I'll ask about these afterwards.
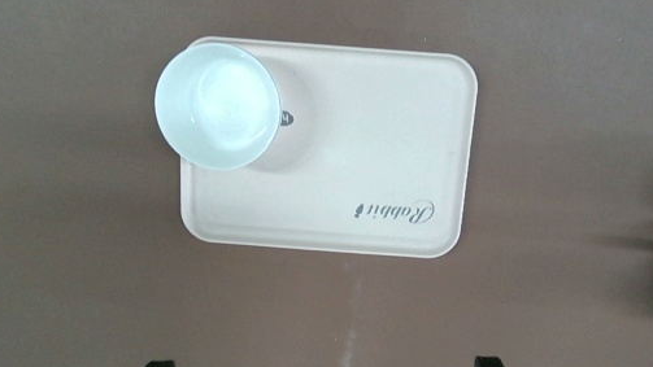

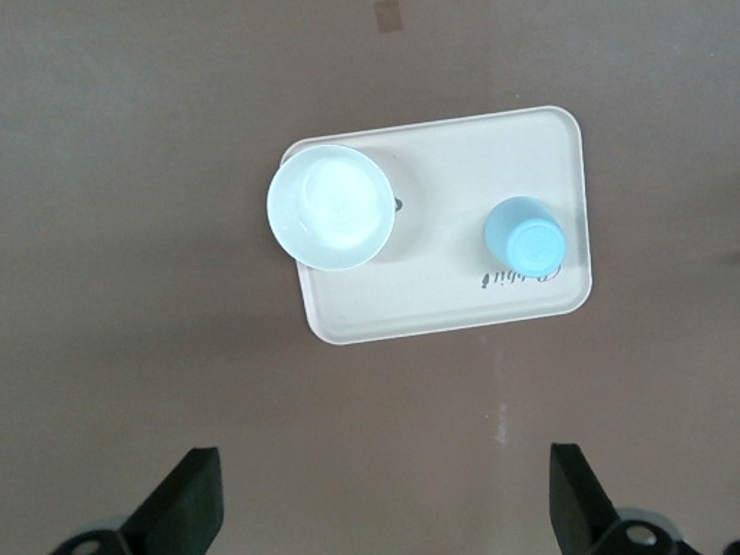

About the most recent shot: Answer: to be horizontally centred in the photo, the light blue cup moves left.
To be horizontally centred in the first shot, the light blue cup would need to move right.
